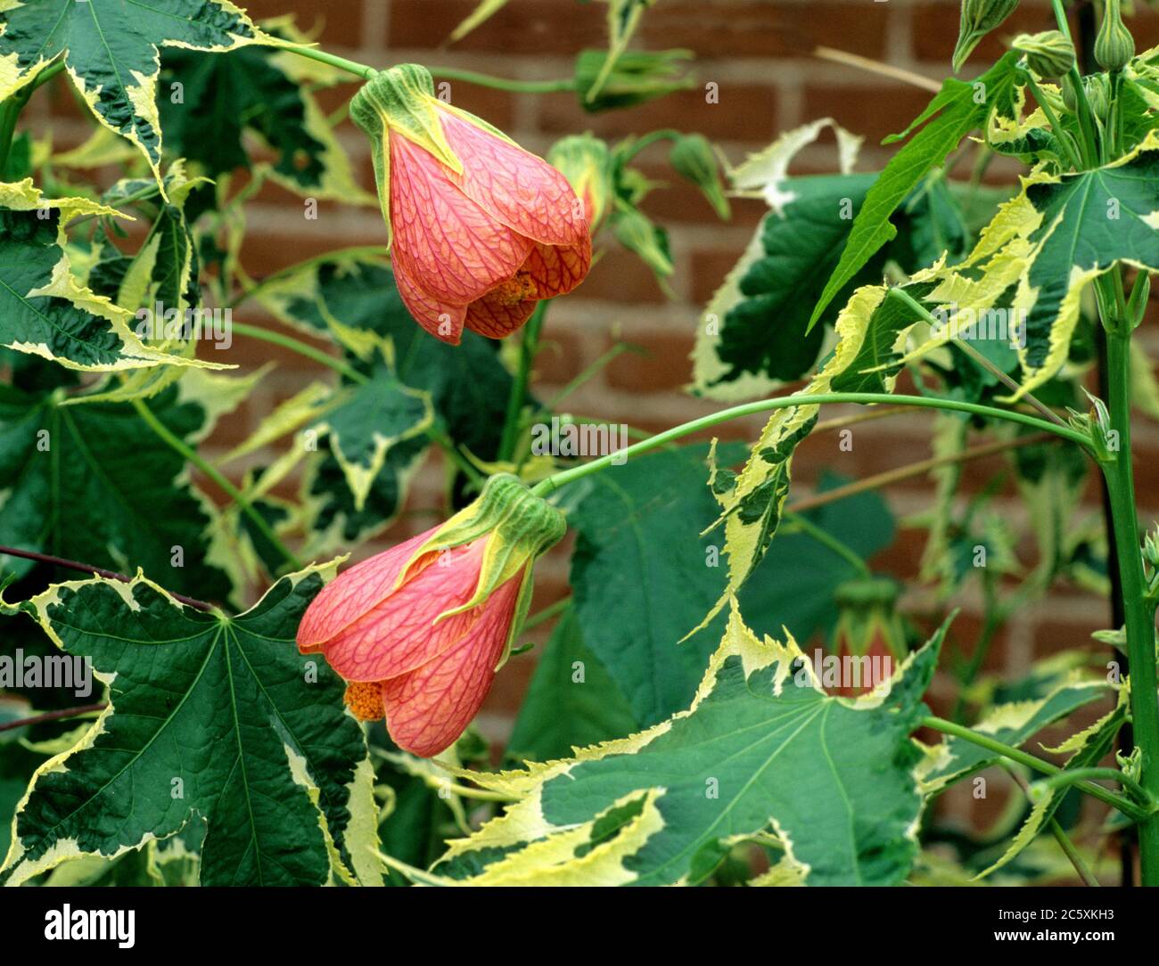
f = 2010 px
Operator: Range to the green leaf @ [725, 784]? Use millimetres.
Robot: 322 millimetres, roughly.
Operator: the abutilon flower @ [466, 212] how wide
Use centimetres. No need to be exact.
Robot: Around 3 centimetres across.
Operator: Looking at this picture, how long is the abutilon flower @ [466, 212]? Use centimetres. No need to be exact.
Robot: Around 5 centimetres, longest side.
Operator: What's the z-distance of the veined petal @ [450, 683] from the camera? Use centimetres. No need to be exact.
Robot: Around 34 centimetres.
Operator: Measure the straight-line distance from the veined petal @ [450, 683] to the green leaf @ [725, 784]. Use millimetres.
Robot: roughly 52 millimetres
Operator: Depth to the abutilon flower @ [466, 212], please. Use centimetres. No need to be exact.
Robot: 35 centimetres.
